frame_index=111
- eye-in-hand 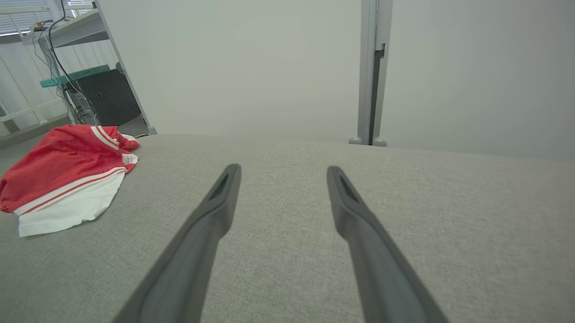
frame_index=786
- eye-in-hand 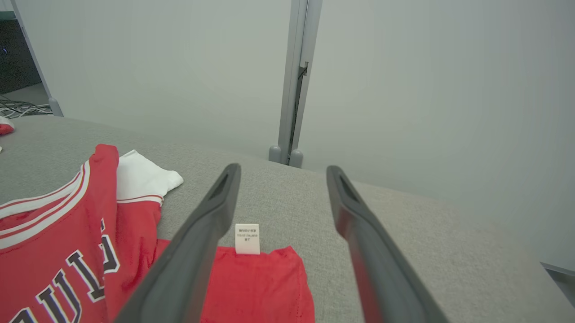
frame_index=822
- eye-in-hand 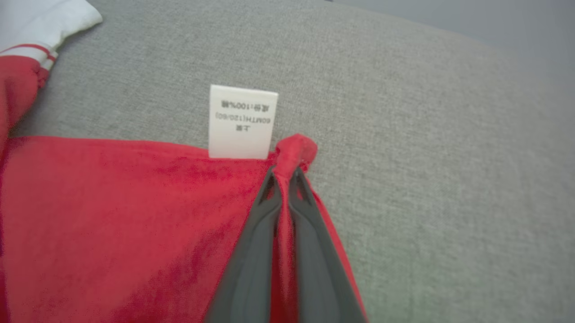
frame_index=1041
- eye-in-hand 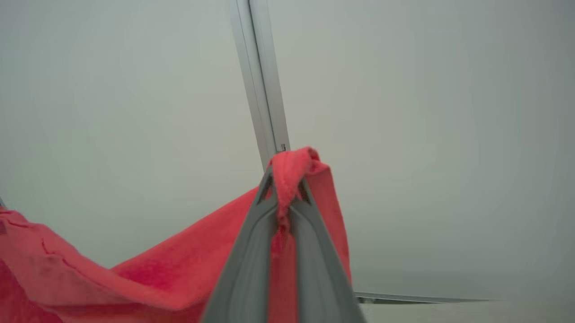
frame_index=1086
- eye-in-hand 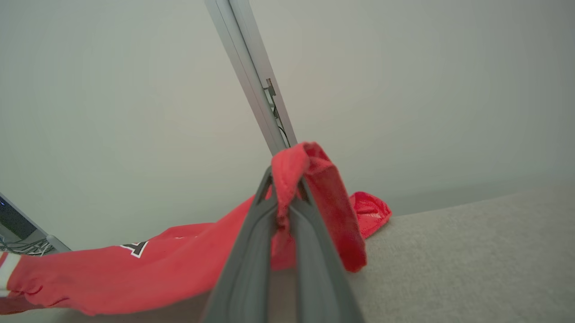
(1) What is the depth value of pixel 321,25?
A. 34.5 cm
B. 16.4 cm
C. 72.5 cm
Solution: A.
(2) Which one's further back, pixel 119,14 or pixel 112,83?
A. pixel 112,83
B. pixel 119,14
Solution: A.
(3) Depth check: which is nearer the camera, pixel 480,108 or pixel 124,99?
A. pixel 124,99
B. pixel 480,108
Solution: B.
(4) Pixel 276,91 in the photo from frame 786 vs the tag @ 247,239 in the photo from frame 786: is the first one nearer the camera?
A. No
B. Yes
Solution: A.
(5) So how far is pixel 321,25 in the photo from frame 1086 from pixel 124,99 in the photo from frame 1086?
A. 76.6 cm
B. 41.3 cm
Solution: B.
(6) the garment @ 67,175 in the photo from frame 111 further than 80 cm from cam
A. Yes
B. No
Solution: B.
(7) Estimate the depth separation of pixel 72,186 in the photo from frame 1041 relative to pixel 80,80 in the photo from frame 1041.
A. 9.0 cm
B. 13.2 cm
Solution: B.
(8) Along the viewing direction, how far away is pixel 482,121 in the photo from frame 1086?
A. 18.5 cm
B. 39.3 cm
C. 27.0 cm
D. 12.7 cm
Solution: B.
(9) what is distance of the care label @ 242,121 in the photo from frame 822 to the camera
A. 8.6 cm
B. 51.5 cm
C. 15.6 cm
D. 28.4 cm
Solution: A.
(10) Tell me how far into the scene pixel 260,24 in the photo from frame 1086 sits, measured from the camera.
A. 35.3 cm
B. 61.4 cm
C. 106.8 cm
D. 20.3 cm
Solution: A.
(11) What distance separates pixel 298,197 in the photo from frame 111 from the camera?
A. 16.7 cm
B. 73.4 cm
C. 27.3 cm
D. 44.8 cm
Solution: C.
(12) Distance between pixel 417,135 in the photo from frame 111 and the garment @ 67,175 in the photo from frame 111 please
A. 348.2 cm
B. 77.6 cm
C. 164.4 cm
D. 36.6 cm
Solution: B.
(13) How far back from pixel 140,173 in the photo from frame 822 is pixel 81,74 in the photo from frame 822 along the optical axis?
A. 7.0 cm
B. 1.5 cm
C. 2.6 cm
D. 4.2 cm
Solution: C.
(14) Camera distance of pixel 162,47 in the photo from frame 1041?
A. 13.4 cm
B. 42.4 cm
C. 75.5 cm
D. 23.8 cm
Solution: B.
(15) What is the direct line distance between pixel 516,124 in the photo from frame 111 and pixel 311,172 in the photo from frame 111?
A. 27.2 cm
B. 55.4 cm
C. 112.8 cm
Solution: B.
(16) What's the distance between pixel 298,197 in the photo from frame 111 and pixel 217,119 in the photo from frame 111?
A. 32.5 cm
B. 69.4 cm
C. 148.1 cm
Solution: B.
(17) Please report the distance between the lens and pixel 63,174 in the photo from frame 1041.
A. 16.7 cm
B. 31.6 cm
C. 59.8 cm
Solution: C.
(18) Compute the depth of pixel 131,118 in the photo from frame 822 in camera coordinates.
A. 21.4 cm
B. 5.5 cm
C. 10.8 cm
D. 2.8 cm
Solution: C.
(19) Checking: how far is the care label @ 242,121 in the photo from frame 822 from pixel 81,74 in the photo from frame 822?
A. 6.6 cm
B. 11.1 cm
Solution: B.
